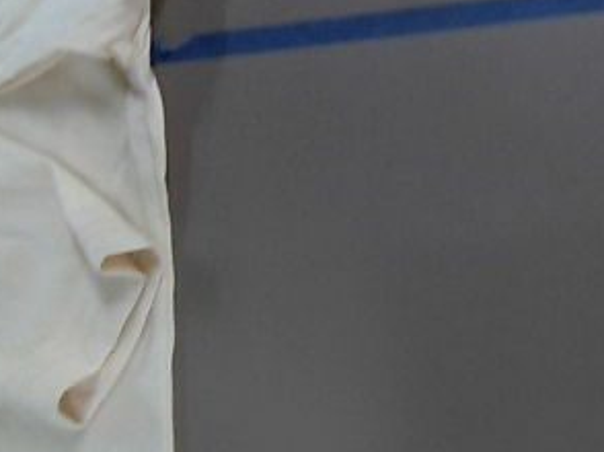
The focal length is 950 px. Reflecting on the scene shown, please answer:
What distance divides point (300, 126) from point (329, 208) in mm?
32

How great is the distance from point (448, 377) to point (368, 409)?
0.03 m

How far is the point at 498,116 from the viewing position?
322 millimetres

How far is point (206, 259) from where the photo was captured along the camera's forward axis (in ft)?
1.13

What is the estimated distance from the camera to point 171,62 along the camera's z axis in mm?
360

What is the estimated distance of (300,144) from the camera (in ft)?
1.12

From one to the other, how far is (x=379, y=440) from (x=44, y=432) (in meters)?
0.12

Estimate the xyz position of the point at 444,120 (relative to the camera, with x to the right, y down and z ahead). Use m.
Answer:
(0.050, -0.037, 0.327)

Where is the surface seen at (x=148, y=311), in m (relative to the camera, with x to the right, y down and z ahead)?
(-0.053, 0.030, 0.345)

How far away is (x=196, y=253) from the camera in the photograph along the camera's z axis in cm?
34.7

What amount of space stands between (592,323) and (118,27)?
201 mm

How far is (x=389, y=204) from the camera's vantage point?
32.9 centimetres

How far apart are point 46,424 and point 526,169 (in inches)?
7.52

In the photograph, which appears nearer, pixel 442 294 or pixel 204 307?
pixel 442 294

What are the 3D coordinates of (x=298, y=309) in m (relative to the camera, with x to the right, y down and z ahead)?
(-0.001, 0.029, 0.334)

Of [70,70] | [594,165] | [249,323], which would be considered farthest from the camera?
[70,70]

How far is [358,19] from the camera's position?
34.1cm

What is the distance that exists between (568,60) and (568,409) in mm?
118

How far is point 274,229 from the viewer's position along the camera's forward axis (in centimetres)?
34.0

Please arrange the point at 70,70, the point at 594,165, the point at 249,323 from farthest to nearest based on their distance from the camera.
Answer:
the point at 70,70, the point at 249,323, the point at 594,165

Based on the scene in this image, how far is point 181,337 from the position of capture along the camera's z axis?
1.130 ft
